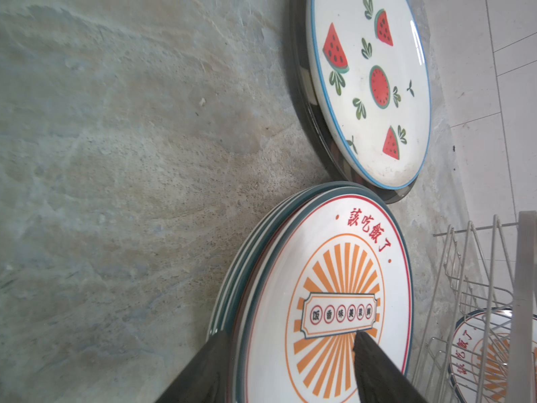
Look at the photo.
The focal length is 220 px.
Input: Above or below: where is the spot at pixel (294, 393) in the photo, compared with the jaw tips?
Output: In the photo, the spot at pixel (294, 393) is below the jaw tips.
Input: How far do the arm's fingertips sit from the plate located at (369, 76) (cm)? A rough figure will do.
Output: That's about 23 cm.
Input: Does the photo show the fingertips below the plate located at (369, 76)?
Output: Yes.
